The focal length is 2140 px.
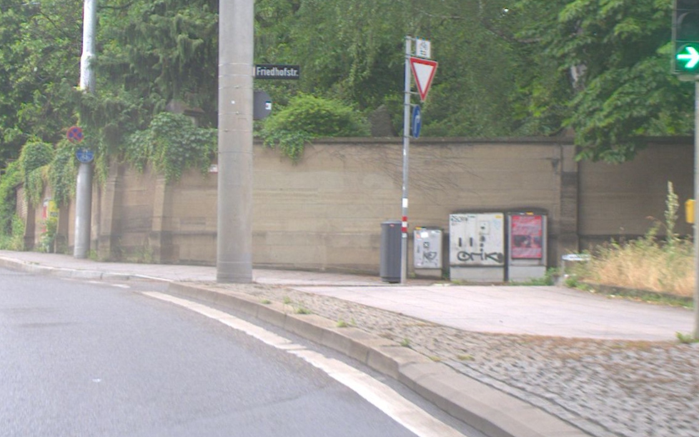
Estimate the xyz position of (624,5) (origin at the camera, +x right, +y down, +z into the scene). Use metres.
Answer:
(4.95, -3.82, 38.77)

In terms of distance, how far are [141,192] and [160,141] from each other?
4.56ft

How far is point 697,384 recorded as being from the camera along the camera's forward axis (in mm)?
12618

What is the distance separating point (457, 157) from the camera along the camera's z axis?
4519 centimetres

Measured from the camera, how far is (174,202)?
4620 cm

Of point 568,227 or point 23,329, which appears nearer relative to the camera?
point 23,329

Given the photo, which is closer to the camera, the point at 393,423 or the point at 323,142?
the point at 393,423

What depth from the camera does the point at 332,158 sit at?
150ft

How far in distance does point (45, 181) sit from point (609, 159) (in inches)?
989

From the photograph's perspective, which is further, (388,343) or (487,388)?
(388,343)

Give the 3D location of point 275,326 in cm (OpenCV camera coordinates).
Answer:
(-66, 96, 1921)

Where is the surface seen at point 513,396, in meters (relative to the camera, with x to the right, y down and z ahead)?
(0.93, 1.00, 12.16)

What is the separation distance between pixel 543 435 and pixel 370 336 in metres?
5.51

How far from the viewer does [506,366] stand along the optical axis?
13.8 meters

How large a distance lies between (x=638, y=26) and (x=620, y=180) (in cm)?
530

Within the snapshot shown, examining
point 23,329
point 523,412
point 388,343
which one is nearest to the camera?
point 523,412

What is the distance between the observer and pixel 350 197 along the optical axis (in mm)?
45529

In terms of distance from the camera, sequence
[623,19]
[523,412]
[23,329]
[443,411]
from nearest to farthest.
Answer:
[523,412] → [443,411] → [23,329] → [623,19]

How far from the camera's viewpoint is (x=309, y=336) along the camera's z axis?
17971 millimetres

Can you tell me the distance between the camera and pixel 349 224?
45450 mm

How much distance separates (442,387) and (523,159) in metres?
31.9

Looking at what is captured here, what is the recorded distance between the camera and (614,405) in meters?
11.5

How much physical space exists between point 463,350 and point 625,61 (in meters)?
27.9
